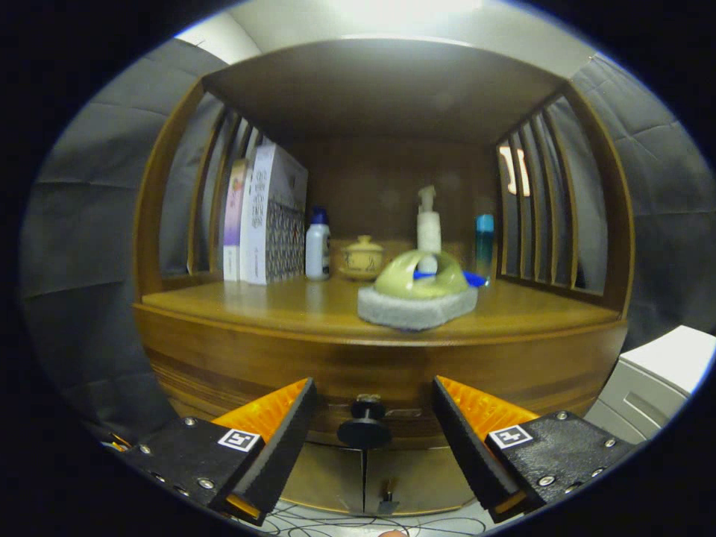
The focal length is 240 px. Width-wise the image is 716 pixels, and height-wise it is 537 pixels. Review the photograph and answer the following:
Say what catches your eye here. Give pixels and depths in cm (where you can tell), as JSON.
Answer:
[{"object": "blue cap", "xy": [318, 216], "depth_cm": 40.8}, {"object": "pump bottle", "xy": [428, 224], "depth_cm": 43.2}, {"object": "blue-capped bottle", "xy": [484, 246], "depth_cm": 41.3}, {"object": "white appliance", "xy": [656, 380]}, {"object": "small yellow lidded pot", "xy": [361, 257], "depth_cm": 40.1}, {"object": "countertop stand boxes", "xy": [267, 215], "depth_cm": 33.5}]

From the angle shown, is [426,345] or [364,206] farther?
[364,206]

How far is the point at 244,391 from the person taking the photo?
6.27 inches

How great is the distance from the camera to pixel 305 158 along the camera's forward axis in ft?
1.721

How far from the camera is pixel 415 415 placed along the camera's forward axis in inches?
5.72

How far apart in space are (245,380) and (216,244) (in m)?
0.280

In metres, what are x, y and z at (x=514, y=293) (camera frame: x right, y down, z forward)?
(0.223, 0.039, 0.297)

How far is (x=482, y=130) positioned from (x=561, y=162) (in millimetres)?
240

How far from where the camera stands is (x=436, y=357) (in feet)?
0.481

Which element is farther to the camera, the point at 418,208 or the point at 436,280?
the point at 418,208

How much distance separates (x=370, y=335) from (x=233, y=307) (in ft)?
0.424

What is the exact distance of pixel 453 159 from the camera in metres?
0.490

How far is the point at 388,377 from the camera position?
14.9cm

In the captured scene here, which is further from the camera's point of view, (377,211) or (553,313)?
(377,211)

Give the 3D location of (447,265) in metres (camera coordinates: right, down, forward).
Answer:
(0.092, -0.004, 0.239)

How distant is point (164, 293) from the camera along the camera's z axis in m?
0.230

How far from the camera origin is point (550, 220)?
0.287m

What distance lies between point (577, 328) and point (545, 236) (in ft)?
0.807
